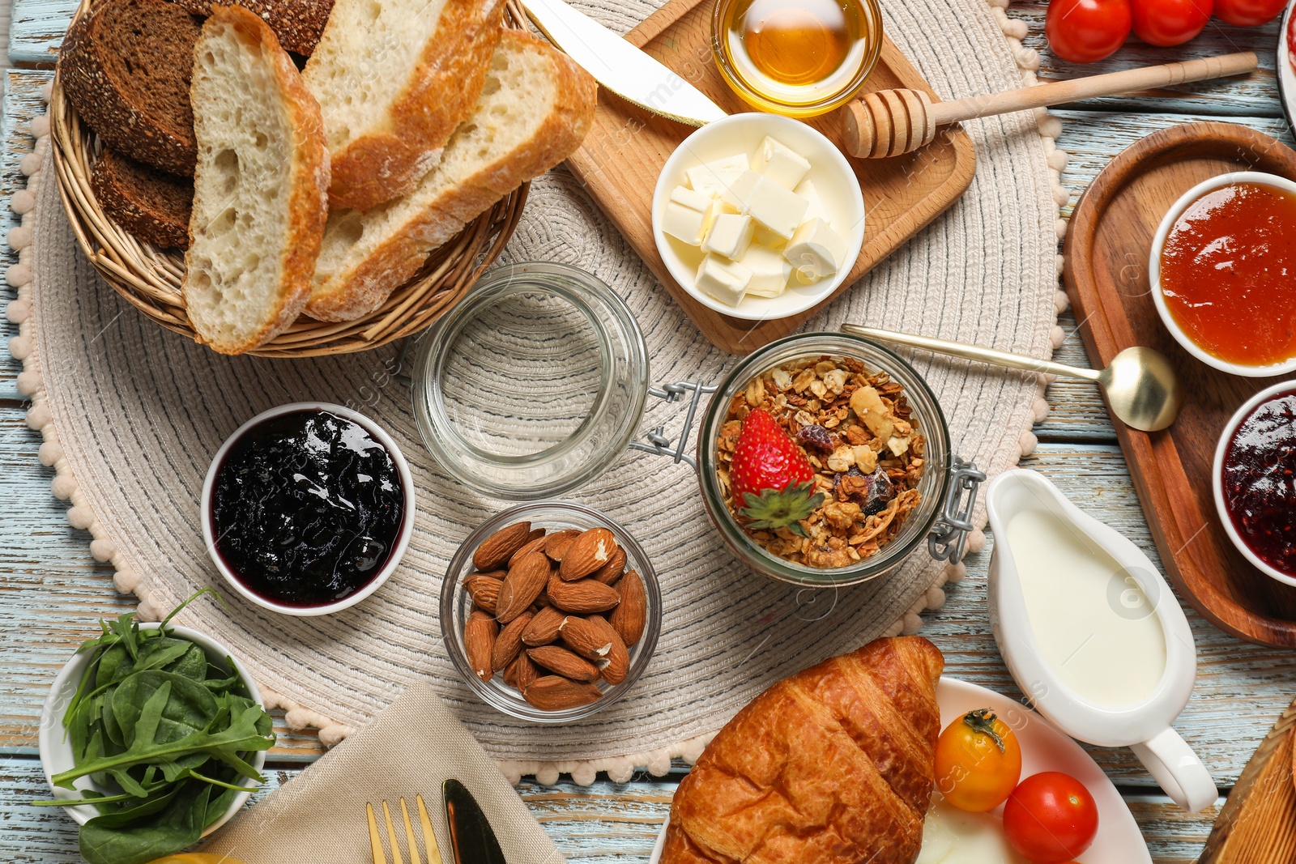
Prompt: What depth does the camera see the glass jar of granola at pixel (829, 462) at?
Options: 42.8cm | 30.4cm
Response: 42.8cm

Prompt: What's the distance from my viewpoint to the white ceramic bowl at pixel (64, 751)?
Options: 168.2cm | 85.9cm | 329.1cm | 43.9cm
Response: 43.9cm

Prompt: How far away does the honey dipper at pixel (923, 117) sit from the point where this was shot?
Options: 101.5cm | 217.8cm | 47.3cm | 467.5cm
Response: 47.3cm

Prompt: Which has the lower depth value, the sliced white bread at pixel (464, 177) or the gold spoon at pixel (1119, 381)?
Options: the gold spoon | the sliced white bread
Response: the sliced white bread

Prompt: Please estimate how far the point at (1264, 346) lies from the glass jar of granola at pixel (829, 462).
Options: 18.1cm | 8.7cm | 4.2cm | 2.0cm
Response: 18.1cm

